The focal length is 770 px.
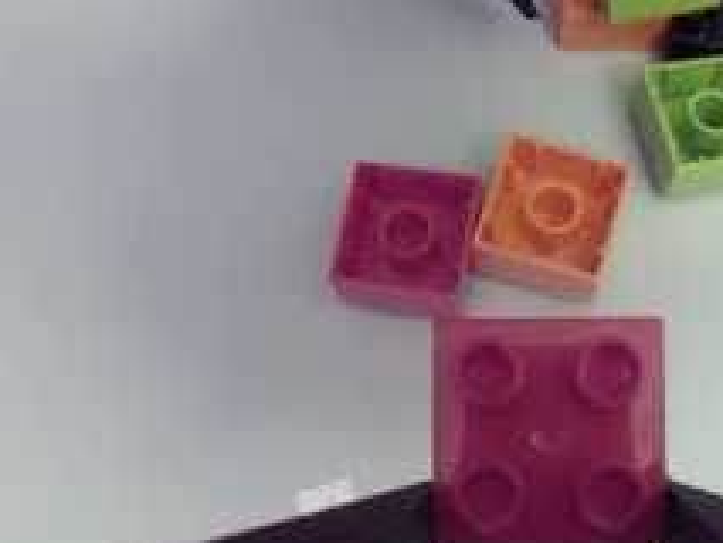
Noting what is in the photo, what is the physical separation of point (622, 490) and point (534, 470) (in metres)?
0.012

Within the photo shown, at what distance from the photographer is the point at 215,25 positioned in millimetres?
244

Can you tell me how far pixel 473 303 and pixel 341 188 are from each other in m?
0.050

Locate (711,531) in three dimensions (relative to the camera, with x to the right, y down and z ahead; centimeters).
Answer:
(3.4, 2.7, 6.9)

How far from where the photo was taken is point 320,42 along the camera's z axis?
234 millimetres

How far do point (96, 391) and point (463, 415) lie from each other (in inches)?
5.70

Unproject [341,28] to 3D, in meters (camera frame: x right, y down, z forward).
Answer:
(-0.009, -0.075, 0.234)

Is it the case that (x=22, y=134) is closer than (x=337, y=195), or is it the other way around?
(x=337, y=195)

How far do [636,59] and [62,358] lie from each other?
0.191 meters

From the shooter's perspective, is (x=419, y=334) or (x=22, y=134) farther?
(x=22, y=134)

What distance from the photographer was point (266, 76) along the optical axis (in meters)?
0.233

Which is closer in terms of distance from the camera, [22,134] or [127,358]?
[127,358]

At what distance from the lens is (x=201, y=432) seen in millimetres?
201

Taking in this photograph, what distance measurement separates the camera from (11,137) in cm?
24.6

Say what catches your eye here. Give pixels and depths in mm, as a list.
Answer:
- magenta brick [551,425]: 95 mm

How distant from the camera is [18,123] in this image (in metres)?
0.248

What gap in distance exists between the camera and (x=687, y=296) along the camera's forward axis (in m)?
0.188

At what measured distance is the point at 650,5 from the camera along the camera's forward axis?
0.597ft
